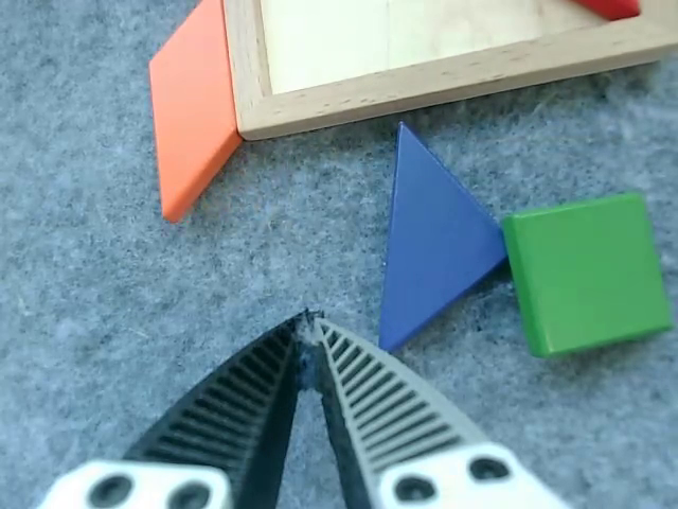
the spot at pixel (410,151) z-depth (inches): 5.1
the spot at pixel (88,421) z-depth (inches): 5.9
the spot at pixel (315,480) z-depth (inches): 5.2
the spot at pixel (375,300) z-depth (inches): 5.4
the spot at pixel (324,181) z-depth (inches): 5.7
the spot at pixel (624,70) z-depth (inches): 5.1
